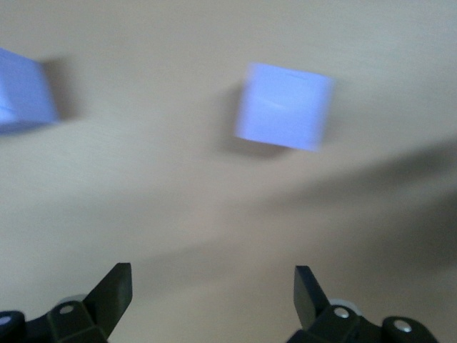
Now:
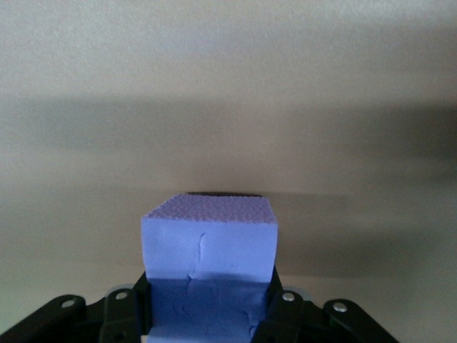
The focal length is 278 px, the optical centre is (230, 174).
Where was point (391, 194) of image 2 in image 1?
out of view
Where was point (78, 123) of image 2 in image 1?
[322, 264]
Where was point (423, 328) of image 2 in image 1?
out of view
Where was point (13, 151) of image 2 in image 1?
[283, 292]
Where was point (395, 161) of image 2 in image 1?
out of view
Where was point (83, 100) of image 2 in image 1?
[324, 251]
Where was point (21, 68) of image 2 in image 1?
[288, 245]
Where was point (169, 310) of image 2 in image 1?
out of view
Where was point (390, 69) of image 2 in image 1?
out of view
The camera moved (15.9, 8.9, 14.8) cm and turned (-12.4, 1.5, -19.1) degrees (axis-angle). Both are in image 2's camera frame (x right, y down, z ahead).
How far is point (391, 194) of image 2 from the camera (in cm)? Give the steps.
In image 1: out of view, so can't triangulate
Depth by eye: about 16.9 cm
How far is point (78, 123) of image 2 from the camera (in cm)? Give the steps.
In image 1: (322, 264)
Lens distortion: small
With the camera's turn undone = (322, 264) rotated by (12.4, -1.5, 19.1) degrees = (287, 224)
Disparity in x = 287 - 78 = 209 px
Pixels from centre = 287 - 230 = 57 px
Depth = (focal length * move right - pixels from centre * move ahead) / disparity = (278 * 15.9 - 57 * 14.8) / 209 = (4420.2 - 843.6) / 209 = 3576.6 / 209 = 17.1 cm
